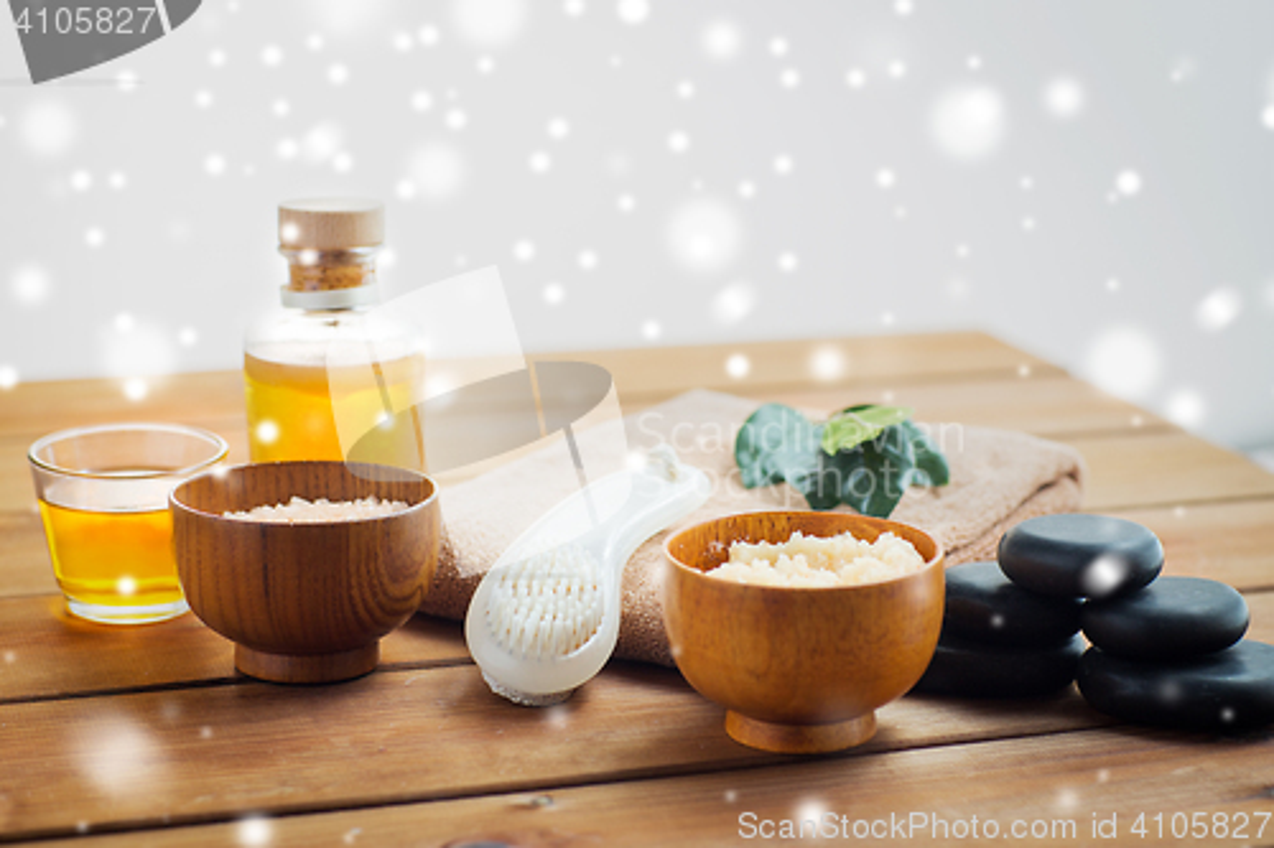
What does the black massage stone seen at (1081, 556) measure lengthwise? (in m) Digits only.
0.070
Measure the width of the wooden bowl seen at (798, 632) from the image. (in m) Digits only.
0.108
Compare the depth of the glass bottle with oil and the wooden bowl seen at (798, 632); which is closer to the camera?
wooden bowl
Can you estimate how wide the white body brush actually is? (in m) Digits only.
0.056
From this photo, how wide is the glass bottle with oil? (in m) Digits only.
0.087
